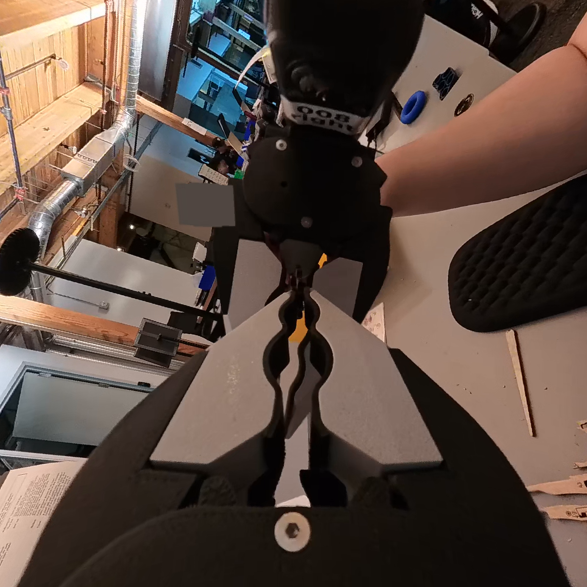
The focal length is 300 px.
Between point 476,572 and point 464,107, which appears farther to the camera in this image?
point 464,107

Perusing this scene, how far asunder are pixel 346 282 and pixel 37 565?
143 mm

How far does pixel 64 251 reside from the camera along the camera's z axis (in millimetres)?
4699

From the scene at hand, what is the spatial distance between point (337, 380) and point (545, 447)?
0.28 meters

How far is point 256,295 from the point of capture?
159mm

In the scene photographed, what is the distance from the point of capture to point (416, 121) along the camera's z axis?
693 mm

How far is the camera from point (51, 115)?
4564 millimetres

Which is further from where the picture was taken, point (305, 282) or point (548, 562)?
point (305, 282)

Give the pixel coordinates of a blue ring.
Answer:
(413, 106)

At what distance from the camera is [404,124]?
29.13 inches

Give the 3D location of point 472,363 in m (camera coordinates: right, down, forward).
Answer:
(0.205, 0.082, 0.334)

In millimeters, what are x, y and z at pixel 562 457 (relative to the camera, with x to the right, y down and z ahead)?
(222, 136, 232)

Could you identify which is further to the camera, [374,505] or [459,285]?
[459,285]

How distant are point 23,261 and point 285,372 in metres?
2.27

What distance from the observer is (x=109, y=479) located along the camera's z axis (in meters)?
0.06

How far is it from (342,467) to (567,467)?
28.3 centimetres

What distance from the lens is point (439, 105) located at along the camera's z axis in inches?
24.43

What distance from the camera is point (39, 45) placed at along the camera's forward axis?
4134mm
